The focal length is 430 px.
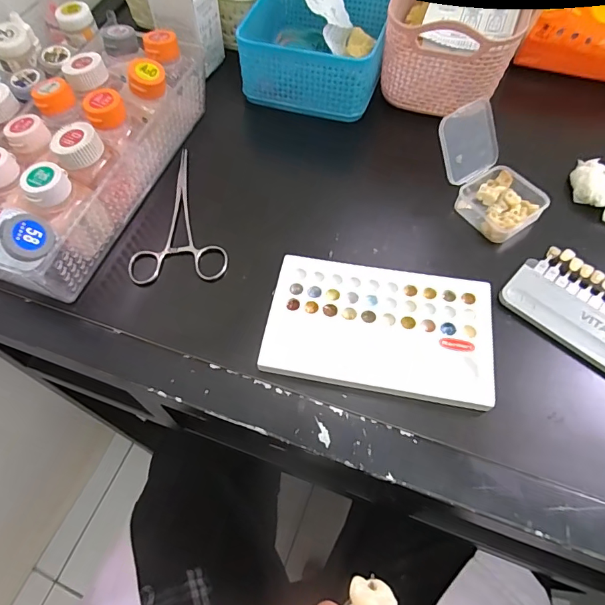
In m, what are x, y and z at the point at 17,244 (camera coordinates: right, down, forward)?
(-0.178, -0.036, 0.256)

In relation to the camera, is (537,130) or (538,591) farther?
(537,130)

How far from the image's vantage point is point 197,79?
391 millimetres

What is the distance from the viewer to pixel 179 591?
33.7cm

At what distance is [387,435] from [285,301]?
114 mm

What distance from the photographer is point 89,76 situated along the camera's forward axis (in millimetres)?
350

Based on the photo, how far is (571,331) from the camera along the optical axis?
31.3 cm

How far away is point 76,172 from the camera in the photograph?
310 millimetres

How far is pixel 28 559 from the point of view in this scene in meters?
0.78

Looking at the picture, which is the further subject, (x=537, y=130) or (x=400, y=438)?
(x=537, y=130)

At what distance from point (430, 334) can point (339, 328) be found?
62 millimetres

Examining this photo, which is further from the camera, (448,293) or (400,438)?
(448,293)

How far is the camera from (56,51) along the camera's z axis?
15.02 inches

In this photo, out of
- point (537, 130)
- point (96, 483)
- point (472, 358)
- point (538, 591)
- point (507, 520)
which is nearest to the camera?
point (507, 520)

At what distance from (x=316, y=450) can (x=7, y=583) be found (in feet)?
2.69

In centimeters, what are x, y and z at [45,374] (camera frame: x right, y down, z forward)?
(-26.6, 7.5, 42.5)

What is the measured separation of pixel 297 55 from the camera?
388 mm

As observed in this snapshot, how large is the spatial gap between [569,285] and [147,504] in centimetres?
42.6

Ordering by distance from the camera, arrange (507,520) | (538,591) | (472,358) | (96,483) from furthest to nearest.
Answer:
(96,483) → (538,591) → (472,358) → (507,520)

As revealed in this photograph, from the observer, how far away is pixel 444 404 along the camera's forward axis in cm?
28.6

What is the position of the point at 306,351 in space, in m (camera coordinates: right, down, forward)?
(0.002, 0.034, 0.301)

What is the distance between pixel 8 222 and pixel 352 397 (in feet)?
0.81

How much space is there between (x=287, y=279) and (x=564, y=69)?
0.36m
